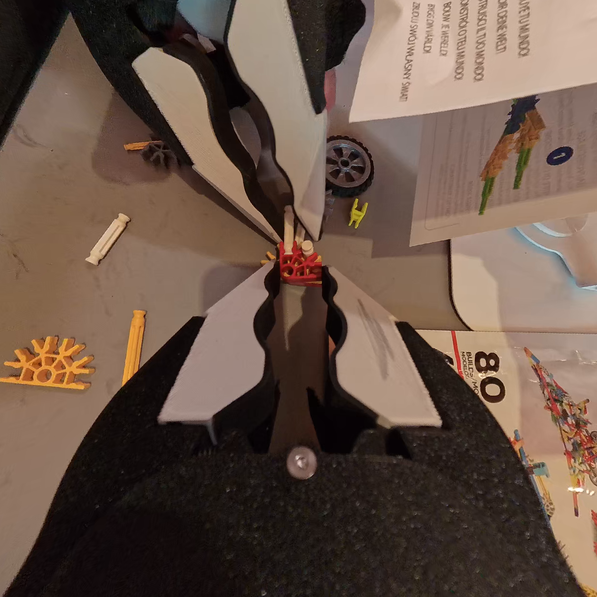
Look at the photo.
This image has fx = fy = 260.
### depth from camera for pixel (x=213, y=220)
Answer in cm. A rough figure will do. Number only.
17

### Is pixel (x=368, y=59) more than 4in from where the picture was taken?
no

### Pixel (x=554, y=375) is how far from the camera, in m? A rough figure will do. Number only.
0.18

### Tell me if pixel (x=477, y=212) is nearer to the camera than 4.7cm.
no

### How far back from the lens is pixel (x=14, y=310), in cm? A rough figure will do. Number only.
14

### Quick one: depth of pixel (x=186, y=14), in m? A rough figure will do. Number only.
0.11

